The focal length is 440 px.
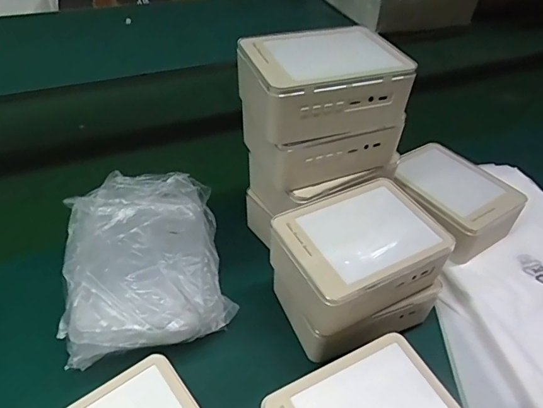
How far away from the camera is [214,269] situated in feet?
1.45

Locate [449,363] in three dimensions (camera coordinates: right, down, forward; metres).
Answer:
(0.175, 0.157, 0.429)

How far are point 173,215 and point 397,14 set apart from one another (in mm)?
835

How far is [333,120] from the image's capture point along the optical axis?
1.268ft

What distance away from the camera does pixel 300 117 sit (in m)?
0.37

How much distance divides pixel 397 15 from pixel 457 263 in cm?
74.8

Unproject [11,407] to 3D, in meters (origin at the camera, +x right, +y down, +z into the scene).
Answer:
(-0.330, 0.257, 0.553)

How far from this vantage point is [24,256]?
23.96 inches

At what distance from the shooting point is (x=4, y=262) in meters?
0.59

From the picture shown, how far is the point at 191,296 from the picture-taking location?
0.39 m

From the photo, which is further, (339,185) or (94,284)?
(339,185)

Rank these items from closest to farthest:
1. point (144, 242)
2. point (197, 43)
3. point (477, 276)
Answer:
point (144, 242) < point (477, 276) < point (197, 43)

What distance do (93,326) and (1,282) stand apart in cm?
30.1

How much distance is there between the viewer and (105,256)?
41.2 cm

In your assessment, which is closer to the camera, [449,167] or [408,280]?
[408,280]

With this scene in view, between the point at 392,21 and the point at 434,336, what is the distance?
2.770 ft

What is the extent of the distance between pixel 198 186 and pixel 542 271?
0.41 meters

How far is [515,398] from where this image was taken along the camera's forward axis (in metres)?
0.40

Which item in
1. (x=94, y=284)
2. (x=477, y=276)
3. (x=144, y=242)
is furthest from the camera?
(x=477, y=276)

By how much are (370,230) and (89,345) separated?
0.53 m

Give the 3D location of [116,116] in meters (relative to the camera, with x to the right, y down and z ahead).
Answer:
(-0.246, -0.138, 0.691)

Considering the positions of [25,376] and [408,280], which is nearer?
[408,280]

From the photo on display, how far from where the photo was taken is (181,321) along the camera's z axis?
0.38 metres
